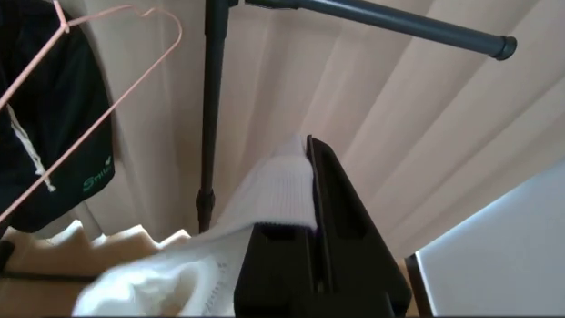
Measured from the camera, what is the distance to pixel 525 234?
86.8 centimetres

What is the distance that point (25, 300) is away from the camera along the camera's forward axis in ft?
3.405

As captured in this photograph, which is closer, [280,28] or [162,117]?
[280,28]

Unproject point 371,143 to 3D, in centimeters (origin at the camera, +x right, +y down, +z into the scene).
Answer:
(25.1, -4.3, 81.6)

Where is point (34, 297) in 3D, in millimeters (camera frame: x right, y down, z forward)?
(-910, 507, 1047)

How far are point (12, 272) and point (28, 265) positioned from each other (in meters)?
0.051

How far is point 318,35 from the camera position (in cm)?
58.1

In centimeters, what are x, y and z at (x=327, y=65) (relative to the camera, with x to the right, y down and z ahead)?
(9.8, -20.4, 63.4)

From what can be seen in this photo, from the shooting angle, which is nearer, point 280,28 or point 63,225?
point 280,28

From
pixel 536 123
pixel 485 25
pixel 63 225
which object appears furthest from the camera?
pixel 63 225

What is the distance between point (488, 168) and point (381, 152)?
1.114ft

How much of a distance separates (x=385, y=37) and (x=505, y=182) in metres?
0.683

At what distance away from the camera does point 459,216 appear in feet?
3.562

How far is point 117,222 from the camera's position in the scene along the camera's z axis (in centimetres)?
116.5

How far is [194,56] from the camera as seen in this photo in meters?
0.617

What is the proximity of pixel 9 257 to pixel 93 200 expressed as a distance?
0.475 metres

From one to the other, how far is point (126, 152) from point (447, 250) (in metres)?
1.216

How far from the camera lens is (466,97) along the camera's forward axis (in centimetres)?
67.9

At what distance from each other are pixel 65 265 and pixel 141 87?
3.008 ft

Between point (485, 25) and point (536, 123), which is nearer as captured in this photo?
point (485, 25)

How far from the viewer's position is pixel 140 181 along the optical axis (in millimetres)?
928

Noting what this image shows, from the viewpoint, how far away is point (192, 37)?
586 millimetres

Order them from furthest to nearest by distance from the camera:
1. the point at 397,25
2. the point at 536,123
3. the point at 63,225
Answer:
the point at 63,225, the point at 536,123, the point at 397,25
